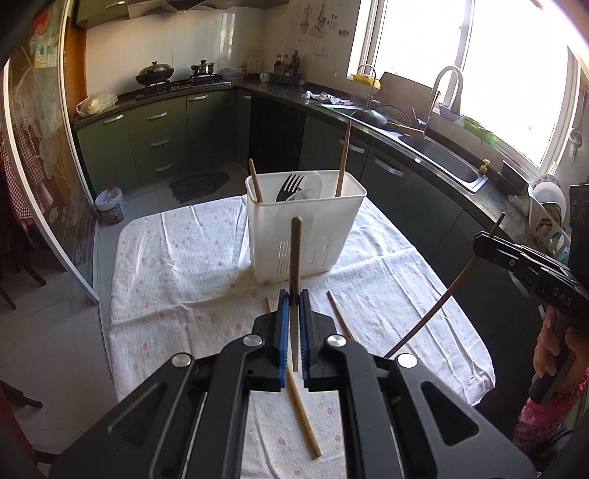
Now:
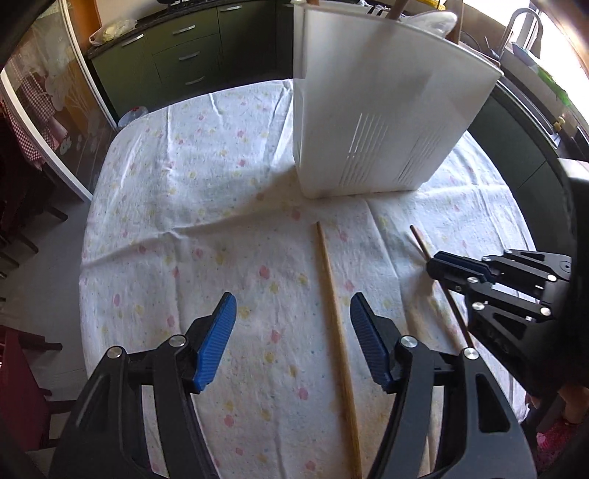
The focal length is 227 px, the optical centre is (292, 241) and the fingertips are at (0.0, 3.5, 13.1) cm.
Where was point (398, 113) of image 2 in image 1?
[300, 237]
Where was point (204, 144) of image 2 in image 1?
[193, 250]
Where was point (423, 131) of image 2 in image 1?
[318, 242]
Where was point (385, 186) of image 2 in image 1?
[304, 272]
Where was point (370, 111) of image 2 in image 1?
[286, 239]
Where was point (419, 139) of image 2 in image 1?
[318, 245]
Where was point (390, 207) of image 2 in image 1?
[310, 284]
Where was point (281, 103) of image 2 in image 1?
[240, 218]
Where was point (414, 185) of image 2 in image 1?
[327, 268]
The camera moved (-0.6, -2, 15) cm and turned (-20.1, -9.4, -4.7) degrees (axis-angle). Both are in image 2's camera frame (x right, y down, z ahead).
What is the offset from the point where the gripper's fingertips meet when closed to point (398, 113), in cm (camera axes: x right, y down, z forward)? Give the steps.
In image 1: (300, 237)
Lens distortion: too large to triangulate
Estimated depth ≈ 11.5 cm
Right of the camera ≈ 6.6 cm
Down from the camera ≈ -8.1 cm
Offset = (right, down, depth) - fingertips = (6.6, -8.1, 11.5) - (0.0, 3.5, 13.1) = (6.6, -11.6, -1.6) cm
Between the fingers? no
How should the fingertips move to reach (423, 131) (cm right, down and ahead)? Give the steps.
In image 1: (318, 242)
Lens distortion: too large to triangulate
Estimated depth ≈ 13.0 cm
Right of the camera ≈ 9.4 cm
Down from the camera ≈ -7.9 cm
Offset = (right, down, depth) - fingertips = (9.4, -7.9, 13.0) - (0.0, 3.5, 13.1) = (9.4, -11.4, -0.1) cm
Between the fingers? no
